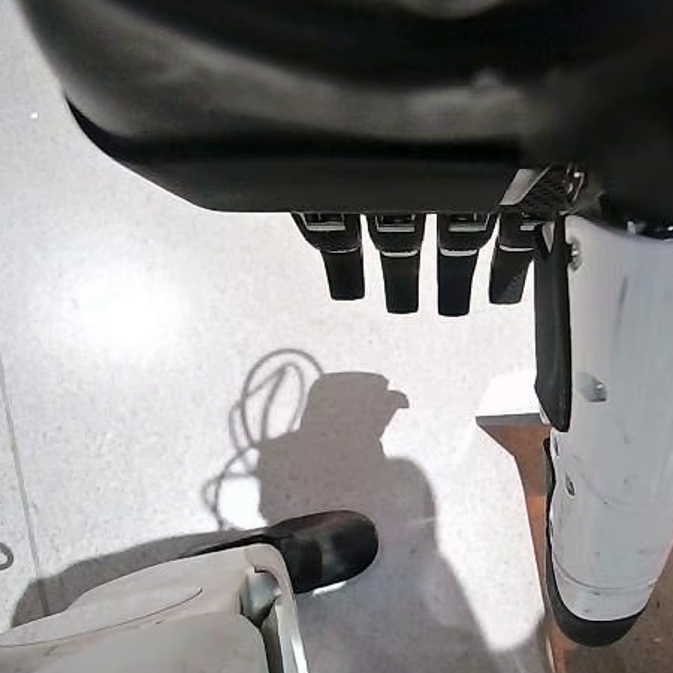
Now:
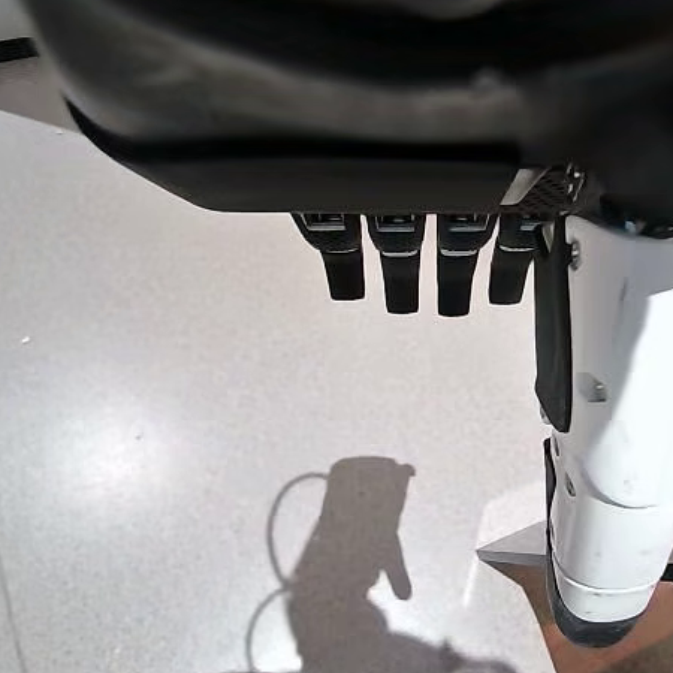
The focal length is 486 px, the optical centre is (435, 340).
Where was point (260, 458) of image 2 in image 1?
[273, 287]
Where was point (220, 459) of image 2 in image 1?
[231, 280]
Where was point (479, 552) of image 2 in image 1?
[478, 418]
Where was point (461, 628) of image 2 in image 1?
[447, 482]
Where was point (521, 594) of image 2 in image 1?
[511, 463]
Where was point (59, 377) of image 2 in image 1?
[71, 165]
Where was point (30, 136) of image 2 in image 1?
out of view
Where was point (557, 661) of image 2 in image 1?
[534, 528]
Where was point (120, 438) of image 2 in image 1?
[130, 239]
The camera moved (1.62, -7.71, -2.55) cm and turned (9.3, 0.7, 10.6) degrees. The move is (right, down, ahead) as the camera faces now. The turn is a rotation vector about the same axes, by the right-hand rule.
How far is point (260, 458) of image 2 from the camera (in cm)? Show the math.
In image 1: (273, 287)
Lens distortion: small
Corrected for the turn = (273, 287) rotated by (-9.3, -0.7, -10.6) degrees = (267, 397)
Parallax in y = 397 - 458 = -61 px
Pixels from centre = 397 - 340 = 57 px
Depth = (focal length * move down - pixels from centre * move ahead) / parallax = (486 * (-7.71) - 57 * (-2.55)) / (-61) = (-3747.06 - (-145.35)) / (-61) = -3601.71 / (-61) = 59.0 cm
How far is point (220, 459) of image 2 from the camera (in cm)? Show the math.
In image 1: (231, 280)
Lens distortion: small
Corrected for the turn = (231, 280) rotated by (-9.3, -0.7, -10.6) degrees = (224, 398)
Parallax in y = 398 - 459 = -61 px
Pixels from centre = 398 - 340 = 58 px
Depth = (focal length * move down - pixels from centre * move ahead) / parallax = (486 * (-7.71) - 58 * (-2.55)) / (-61) = (-3747.06 - (-147.9)) / (-61) = -3599.16 / (-61) = 59.0 cm
